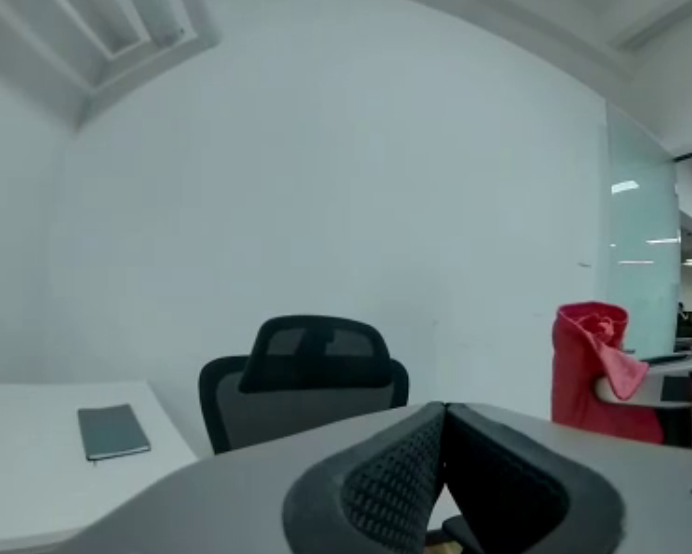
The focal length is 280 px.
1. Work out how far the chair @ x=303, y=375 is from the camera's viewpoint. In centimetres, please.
The chair @ x=303, y=375 sits about 66.0 centimetres away.
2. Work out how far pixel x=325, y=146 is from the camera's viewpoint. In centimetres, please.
Pixel x=325, y=146 sits about 98.6 centimetres away.
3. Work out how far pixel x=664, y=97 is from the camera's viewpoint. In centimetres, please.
Pixel x=664, y=97 sits about 92.4 centimetres away.
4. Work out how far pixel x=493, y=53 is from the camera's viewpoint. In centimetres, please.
Pixel x=493, y=53 sits about 101.6 centimetres away.
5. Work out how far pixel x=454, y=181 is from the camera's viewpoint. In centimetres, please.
Pixel x=454, y=181 sits about 99.9 centimetres away.
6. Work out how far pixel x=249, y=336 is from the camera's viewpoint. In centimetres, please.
Pixel x=249, y=336 sits about 96.5 centimetres away.
